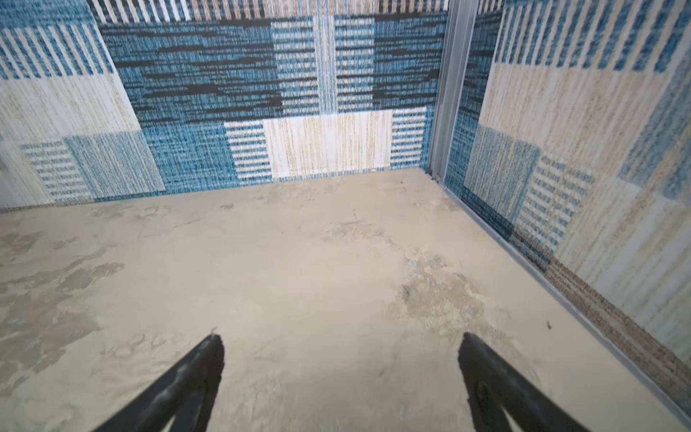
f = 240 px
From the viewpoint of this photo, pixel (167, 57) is 15.5 in away.
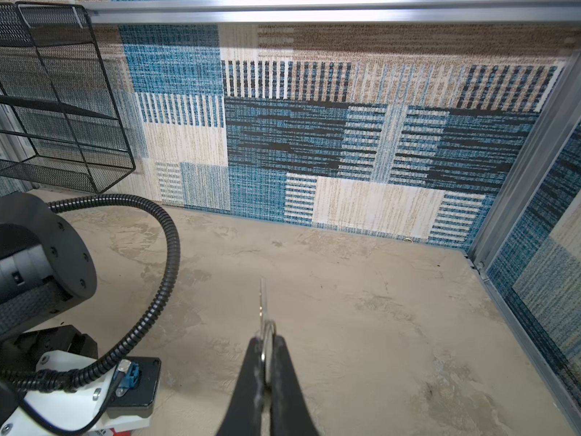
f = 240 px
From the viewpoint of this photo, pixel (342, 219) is 23.3 in away.
